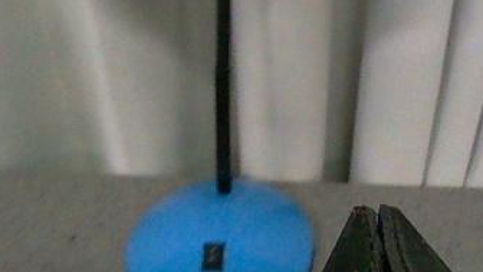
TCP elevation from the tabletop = 260 millimetres
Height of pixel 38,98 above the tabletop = 56 millimetres
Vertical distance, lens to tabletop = 332 millimetres
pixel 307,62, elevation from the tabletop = 124 millimetres
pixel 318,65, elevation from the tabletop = 118 millimetres
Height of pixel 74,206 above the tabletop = 0 millimetres
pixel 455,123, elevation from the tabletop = 72 millimetres
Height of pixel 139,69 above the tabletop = 105 millimetres
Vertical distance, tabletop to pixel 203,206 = 28 millimetres
